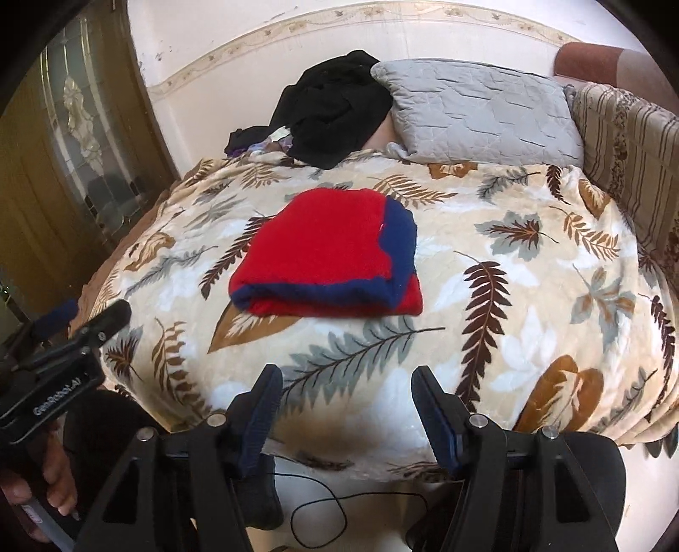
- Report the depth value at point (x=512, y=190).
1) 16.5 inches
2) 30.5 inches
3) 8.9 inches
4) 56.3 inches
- 1
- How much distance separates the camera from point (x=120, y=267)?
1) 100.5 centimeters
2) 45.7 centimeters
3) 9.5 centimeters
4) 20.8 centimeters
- 2
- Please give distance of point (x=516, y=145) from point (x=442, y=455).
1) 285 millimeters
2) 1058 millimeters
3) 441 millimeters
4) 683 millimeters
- 4
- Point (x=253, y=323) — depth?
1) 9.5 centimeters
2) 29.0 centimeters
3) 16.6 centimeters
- 2
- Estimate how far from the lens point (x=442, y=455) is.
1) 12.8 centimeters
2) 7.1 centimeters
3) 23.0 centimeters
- 2
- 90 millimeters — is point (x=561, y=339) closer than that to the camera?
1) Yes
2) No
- 2
